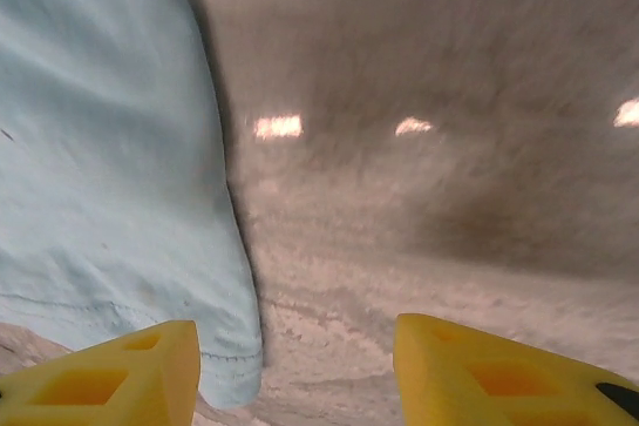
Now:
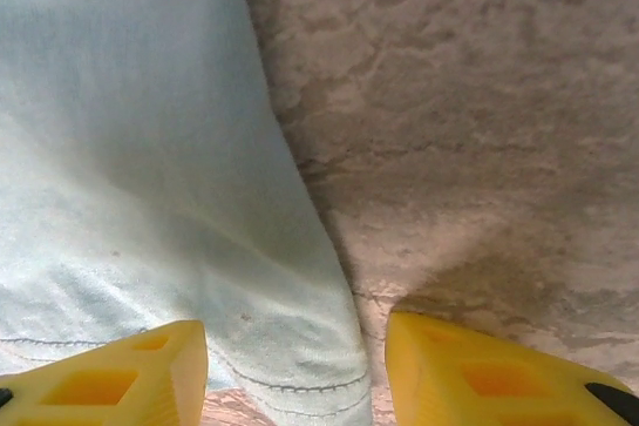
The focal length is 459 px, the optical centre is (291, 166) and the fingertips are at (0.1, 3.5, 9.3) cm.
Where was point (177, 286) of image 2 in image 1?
[143, 275]
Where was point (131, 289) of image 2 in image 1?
[108, 272]
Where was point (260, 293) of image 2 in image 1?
[199, 288]
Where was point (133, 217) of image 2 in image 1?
[126, 226]
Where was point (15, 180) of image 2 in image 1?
[51, 187]
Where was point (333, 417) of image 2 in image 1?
[232, 379]
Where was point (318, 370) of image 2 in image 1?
[227, 345]
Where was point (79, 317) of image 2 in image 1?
[64, 286]
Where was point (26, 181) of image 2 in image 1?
[58, 190]
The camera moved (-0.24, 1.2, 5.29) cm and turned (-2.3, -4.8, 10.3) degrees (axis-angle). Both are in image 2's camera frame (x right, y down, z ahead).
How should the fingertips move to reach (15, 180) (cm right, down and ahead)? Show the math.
In image 1: (51, 187)
Lens distortion: small
Without the rotation = (51, 187) rotated by (2.3, 4.8, -10.3) degrees = (104, 206)
Parallax in x = 104 − 15 = 89 px
Pixels from centre = 104 − 291 = -187 px
Depth = (focal length × move right − pixels from centre × move ahead) / parallax = (459 × (-0.24) − (-187) × 5.29) / 89 = (-110.16 − (-989.23)) / 89 = 879.07 / 89 = 9.9 cm
Right of the camera = (x − centre x) × depth / focal length = (15 − 291) × 9.9 / 459 = -6.0 cm
Down from the camera = (y − centre y) × depth / focal length = (180 − 166) × 9.9 / 459 = 0.3 cm
Offset = (right, down, depth) − fingertips = (-6.0, 0.3, 9.9) − (0.1, 3.5, 9.3) = (-6.1, -3.2, 0.6) cm
Would the fingertips close on that exact spot? no
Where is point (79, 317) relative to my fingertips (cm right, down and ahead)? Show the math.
In image 1: (64, 286)
Lens distortion: small
Without the rotation = (64, 286) rotated by (2.3, 4.8, -10.3) degrees = (134, 296)
Parallax in x = 134 − 79 = 55 px
Pixels from centre = 134 − 291 = -157 px
Depth = (focal length × move right − pixels from centre × move ahead) / parallax = (459 × (-0.24) − (-157) × 5.29) / 55 = (-110.16 − (-830.53)) / 55 = 720.37 / 55 = 13.1 cm
Right of the camera = (x − centre x) × depth / focal length = (79 − 291) × 13.1 / 459 = -6.1 cm
Down from the camera = (y − centre y) × depth / focal length = (317 − 166) × 13.1 / 459 = 4.3 cm
Offset = (right, down, depth) − fingertips = (-6.1, 4.3, 13.1) − (0.1, 3.5, 9.3) = (-6.2, 0.8, 3.8) cm
Would the fingertips close on that exact spot? no
